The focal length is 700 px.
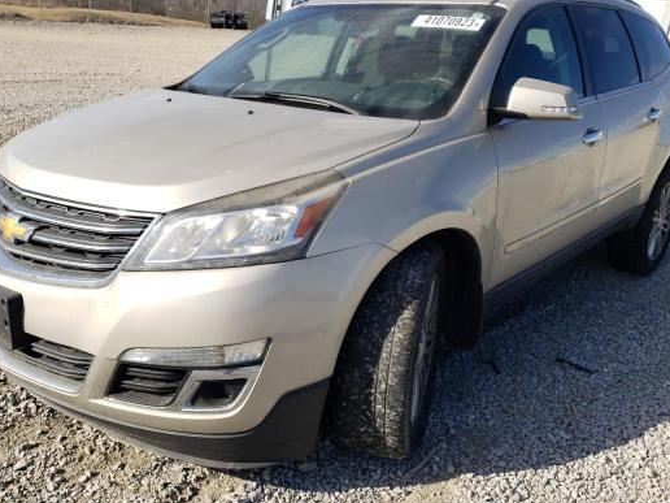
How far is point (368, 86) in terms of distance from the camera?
3025mm

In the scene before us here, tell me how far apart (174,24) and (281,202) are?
138 feet

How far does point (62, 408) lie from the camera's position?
230 cm

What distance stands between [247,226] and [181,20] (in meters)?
49.0

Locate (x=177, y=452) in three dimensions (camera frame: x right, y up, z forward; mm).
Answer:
(-504, -641, 2243)

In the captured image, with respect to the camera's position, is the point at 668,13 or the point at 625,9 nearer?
the point at 625,9

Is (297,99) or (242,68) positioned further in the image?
(242,68)

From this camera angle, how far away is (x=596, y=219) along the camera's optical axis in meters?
3.89

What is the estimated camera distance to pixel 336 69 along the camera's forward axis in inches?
128

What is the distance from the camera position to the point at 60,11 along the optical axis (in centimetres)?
3789

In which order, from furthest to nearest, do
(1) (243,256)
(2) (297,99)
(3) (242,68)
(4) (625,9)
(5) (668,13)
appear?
1. (5) (668,13)
2. (4) (625,9)
3. (3) (242,68)
4. (2) (297,99)
5. (1) (243,256)

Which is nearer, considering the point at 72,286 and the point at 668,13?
the point at 72,286

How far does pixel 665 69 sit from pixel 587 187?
1623mm

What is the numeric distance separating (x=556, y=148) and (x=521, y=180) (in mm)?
379

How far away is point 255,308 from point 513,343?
6.78 feet

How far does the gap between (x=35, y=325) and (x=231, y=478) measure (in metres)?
0.86

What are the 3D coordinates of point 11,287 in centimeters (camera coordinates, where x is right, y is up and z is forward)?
(-103, -12, 221)

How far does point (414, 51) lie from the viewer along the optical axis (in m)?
3.11

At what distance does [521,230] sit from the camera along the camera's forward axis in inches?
122

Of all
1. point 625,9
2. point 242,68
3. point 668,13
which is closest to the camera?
point 242,68

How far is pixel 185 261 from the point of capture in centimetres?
204

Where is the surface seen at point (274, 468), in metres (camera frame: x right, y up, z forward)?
(-0.22, -0.79, 2.56)

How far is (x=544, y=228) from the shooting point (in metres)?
3.30
